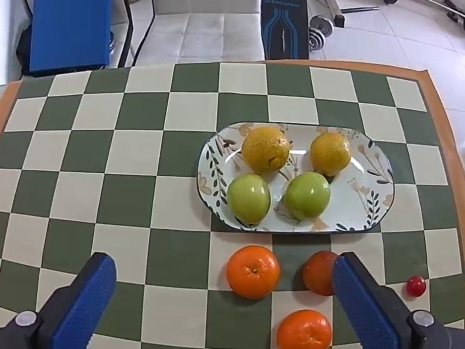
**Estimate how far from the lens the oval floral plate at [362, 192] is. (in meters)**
0.403 m

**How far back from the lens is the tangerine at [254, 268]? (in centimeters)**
32.3 cm

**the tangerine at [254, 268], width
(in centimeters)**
6.1 cm

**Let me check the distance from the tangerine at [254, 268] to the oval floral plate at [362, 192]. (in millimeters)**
198 mm

